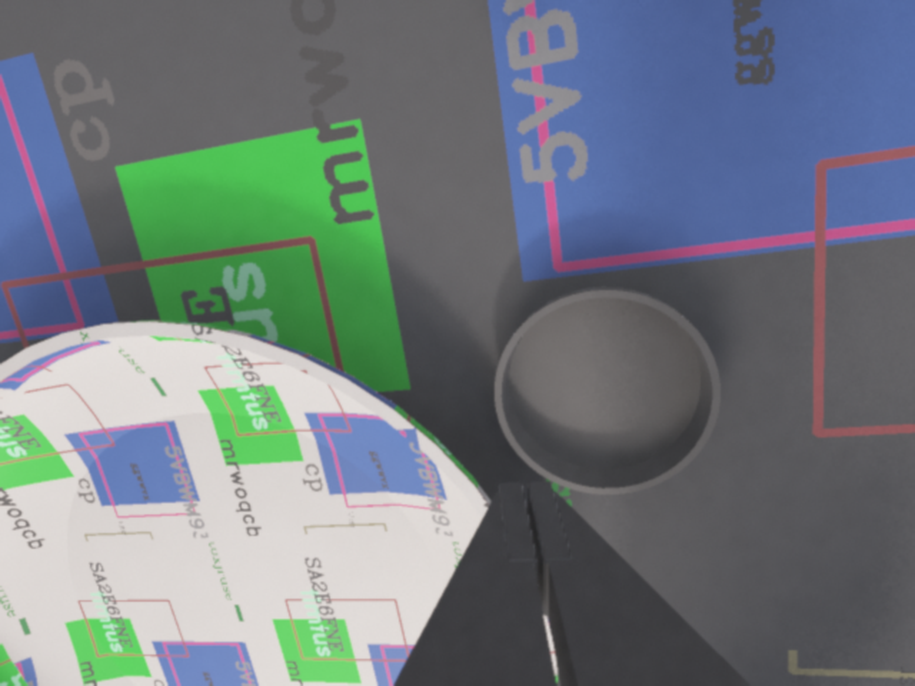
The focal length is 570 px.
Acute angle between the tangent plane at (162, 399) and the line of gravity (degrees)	73
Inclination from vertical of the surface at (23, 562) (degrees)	69
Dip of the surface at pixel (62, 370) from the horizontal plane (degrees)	40
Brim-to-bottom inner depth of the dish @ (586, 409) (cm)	1.0
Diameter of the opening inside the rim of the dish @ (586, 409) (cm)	5.8
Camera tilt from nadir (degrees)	20
